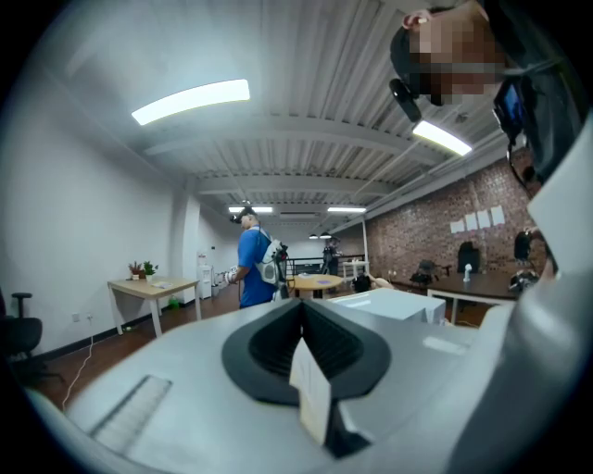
Would you say the spot at pixel (x=398, y=243) is behind the spot at pixel (x=220, y=243), depth-wise, from the camera's view?
No
Estimate, in the real 3D scene, the distance from the spot at pixel (x=307, y=209) to the spot at pixel (x=304, y=227). Round it. Tell me briefly.
I'd say 0.6 meters.
distance from camera to the spot at pixel (x=414, y=257)? Round it. Tell me briefly.
Estimated at 2.6 meters.
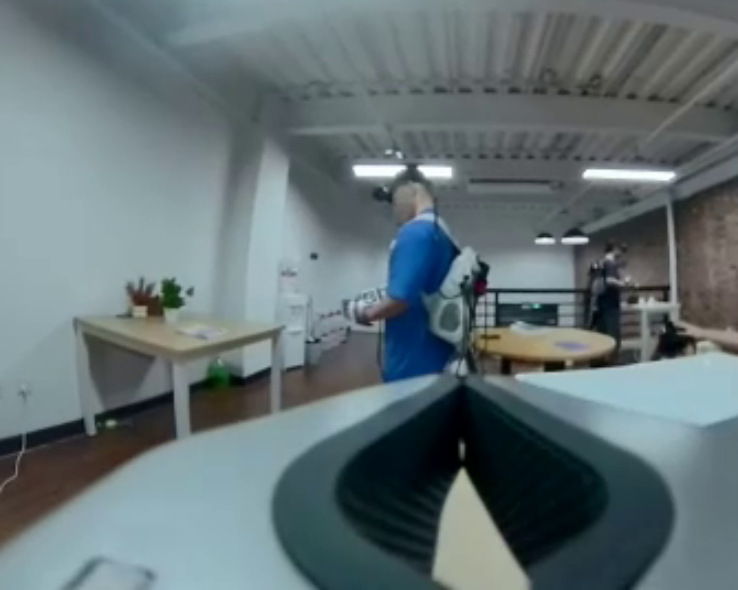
Would you say the spot at pixel (x=620, y=78) is behind the spot at pixel (x=216, y=271), depth-wise, from the camera's view?
No
Estimate, in the real 3D scene, the distance from the spot at pixel (x=150, y=322) to the spot at pixel (x=496, y=135). Round it. Tell me briefly.
I'd say 3.5 meters.
distance from camera to the spot at pixel (x=496, y=168)? Round it. Tell me briefly.
Estimated at 3.8 meters.
